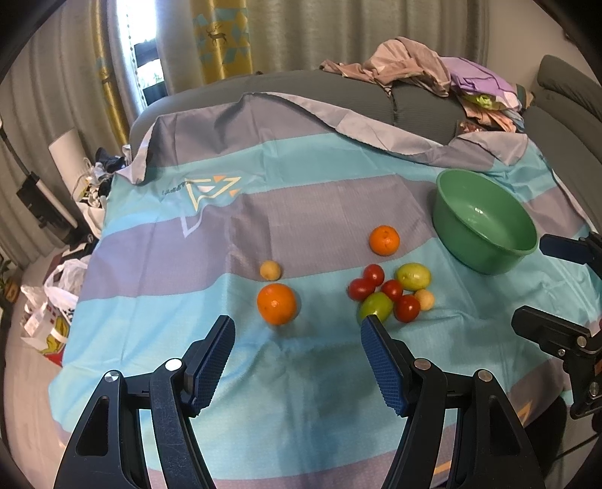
Operator: Compute the depth of the empty green bowl near column 485, row 222 in camera coordinates. I need it in mm. Format: JSON
Robot: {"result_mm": 337}
Operator: Looking at this photo, what's the depth of the striped cloth near column 158, row 331, in mm? Format: JSON
Robot: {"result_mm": 246}
Operator: At what distance from the camera does the surface at column 293, row 72 appear, in mm? Format: JSON
Robot: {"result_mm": 509}
Operator: Which has the lower depth value, the surface at column 489, row 288 or the surface at column 101, row 248? Format: JSON
Robot: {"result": "surface at column 489, row 288"}
Operator: which is deeper the surface at column 204, row 151 or the surface at column 133, row 373
Format: JSON
Robot: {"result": "surface at column 204, row 151"}
Operator: From this vantage point, how far off is the surface at column 330, row 306, in mm? Format: JSON
Robot: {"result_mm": 270}
Operator: Tell me the distance from the viewpoint to the surface at column 342, row 170. I need it in mm. Format: JSON
Robot: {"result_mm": 458}
